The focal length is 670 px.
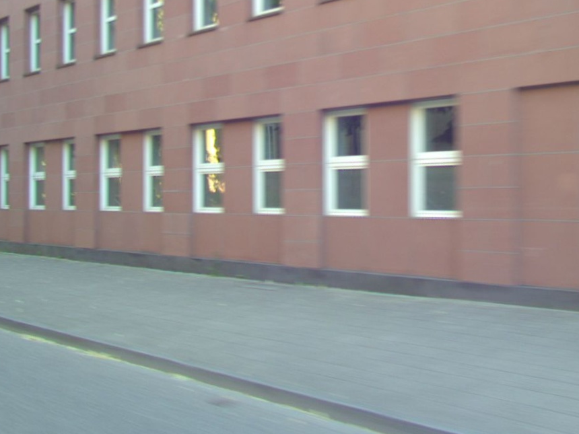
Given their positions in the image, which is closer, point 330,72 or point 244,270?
point 330,72

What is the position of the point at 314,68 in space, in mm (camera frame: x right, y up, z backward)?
(356, 2079, -9618)

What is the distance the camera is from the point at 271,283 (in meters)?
10.3

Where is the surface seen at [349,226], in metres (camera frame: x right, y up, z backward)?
(0.85, -0.12, -9.41)

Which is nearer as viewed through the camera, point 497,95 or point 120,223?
point 497,95

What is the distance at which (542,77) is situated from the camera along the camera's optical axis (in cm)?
733

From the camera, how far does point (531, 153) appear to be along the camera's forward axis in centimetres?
755

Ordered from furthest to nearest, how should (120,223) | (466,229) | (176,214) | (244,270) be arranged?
(120,223) > (176,214) > (244,270) > (466,229)

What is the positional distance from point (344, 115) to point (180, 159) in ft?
11.6

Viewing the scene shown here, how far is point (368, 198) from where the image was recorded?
9.22 m

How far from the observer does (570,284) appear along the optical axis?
7.29 m

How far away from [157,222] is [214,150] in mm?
1683

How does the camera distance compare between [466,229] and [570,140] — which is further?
[466,229]

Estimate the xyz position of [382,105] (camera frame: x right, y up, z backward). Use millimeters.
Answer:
(1271, 1466, -8996)

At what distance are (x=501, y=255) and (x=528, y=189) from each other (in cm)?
81

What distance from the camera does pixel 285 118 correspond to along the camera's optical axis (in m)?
10.1

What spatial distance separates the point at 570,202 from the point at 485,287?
4.56 feet

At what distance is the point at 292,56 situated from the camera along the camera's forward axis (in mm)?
9936

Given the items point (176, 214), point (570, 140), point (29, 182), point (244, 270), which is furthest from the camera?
point (29, 182)

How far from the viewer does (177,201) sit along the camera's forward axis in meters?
11.9

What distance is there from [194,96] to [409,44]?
14.3ft

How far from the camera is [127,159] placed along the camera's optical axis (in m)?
13.1

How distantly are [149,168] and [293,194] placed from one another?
3.91 metres
